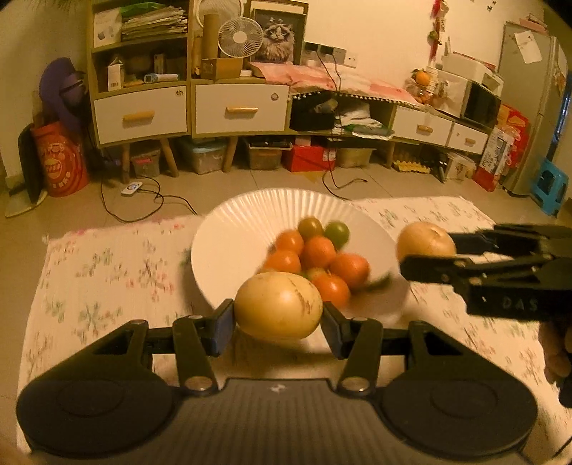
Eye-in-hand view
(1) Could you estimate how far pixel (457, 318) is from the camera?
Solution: 9.6 inches from the camera.
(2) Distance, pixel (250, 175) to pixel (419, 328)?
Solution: 43.6 inches or so.
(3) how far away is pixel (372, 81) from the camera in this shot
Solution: That's 41.5 inches.
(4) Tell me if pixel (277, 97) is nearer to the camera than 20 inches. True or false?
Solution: False
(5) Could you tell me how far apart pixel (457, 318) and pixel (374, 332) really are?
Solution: Just about 9.3 inches.
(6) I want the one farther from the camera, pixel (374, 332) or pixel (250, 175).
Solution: I think pixel (250, 175).
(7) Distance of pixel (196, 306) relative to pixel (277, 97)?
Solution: Just about 37.0 inches.
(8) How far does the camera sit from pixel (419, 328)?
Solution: I'd say 3.4 inches.
